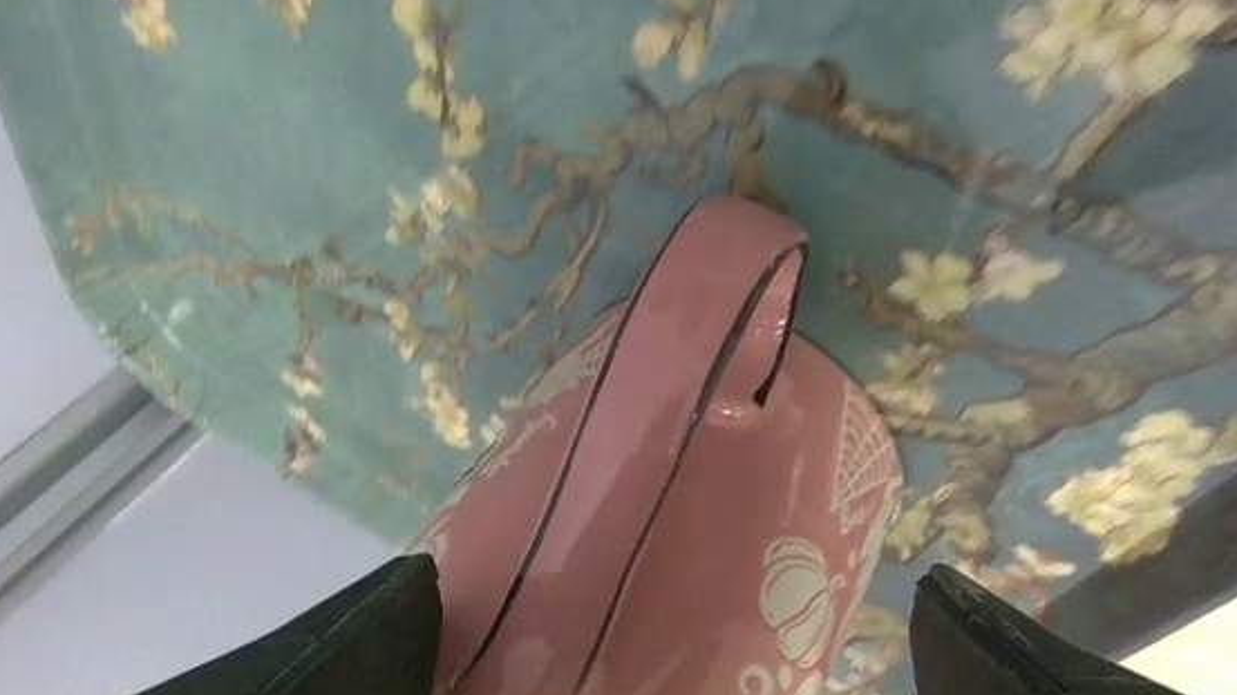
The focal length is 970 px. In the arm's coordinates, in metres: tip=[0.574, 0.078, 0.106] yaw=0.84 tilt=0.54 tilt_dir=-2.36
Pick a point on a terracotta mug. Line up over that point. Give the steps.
Terracotta mug: pixel (654, 537)
Spot straight below the gripper: (666, 590)
Offset right in the picture ≈ -0.004 m
Offset up in the picture ≈ 0.007 m
Picture right, in the arm's axes = (cos(yaw), sin(yaw)) = (cos(0.84), sin(0.84)) = (0.667, 0.745)
Picture up, in the arm's axes = (-sin(yaw), cos(yaw)) = (-0.745, 0.667)
Move = offset right · picture right + offset up · picture up = -0.004 · (0.667, 0.745) + 0.007 · (-0.745, 0.667) = (-0.008, 0.002) m
Target = tip + move = (0.574, 0.078) + (-0.008, 0.002) = (0.566, 0.080) m
Distance to move = √((-0.008)² + 0.002²) = 0.008 m
Lined up already (within 0.02 m)? 0.008 < 0.02, so yes
